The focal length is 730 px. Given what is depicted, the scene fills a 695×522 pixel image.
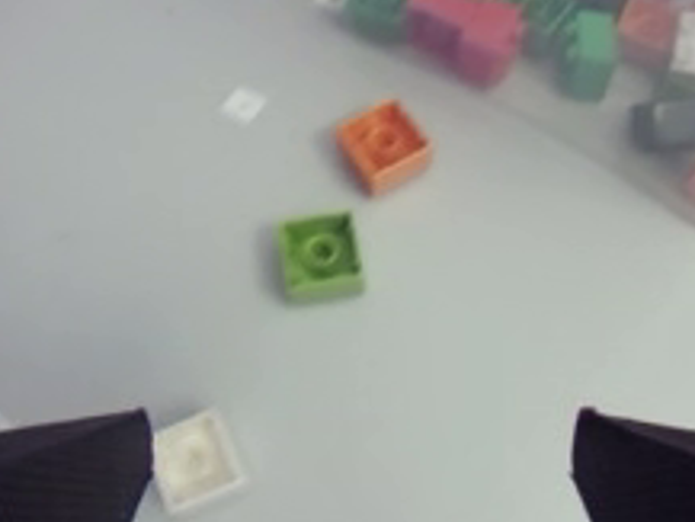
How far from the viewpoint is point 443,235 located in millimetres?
325

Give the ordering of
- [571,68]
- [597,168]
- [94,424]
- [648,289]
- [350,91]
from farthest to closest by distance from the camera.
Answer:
1. [350,91]
2. [597,168]
3. [648,289]
4. [571,68]
5. [94,424]

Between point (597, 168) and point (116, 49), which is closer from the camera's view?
point (597, 168)

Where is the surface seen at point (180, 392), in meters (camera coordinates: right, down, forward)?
(-0.071, 0.056, 0.302)

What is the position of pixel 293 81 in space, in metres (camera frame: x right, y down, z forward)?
(-0.028, -0.091, 0.364)

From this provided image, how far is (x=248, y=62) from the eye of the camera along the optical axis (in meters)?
0.371

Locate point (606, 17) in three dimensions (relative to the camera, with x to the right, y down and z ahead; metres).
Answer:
(0.094, -0.089, 0.244)

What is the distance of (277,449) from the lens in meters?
0.290

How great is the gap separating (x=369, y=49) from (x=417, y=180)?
0.083 metres

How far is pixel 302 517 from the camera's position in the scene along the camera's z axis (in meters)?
0.279

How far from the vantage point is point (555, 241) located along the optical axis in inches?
12.61

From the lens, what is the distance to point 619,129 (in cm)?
29.7

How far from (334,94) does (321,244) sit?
0.094 meters

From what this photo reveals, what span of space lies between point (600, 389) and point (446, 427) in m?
0.068

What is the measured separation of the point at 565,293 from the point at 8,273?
0.262 m

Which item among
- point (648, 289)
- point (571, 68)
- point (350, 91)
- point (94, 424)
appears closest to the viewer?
point (94, 424)

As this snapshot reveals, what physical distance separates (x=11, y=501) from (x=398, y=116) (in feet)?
0.931

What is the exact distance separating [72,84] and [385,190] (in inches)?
7.36

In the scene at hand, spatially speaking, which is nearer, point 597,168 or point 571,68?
point 571,68

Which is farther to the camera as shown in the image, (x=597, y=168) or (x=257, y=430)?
(x=597, y=168)

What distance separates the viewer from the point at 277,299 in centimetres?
31.7

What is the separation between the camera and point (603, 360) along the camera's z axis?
0.973 feet

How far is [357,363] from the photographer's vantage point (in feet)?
0.994
